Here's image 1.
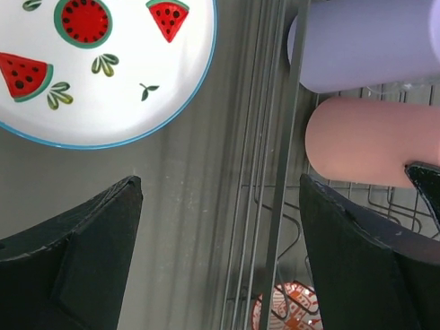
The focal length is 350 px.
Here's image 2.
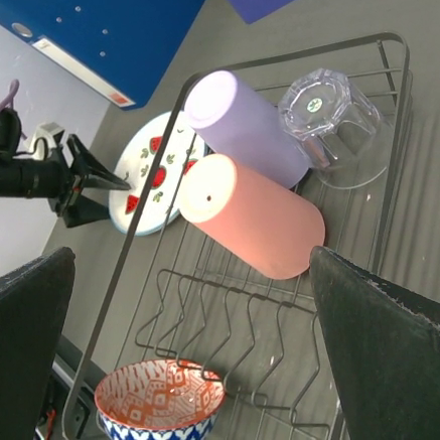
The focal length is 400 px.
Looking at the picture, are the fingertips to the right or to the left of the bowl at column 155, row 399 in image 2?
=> right
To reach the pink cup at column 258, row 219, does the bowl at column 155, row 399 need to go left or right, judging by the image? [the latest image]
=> right
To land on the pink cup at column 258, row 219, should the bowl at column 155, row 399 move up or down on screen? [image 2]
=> up
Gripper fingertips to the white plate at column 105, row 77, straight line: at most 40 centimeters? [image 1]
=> yes
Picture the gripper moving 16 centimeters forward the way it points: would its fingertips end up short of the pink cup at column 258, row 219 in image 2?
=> no
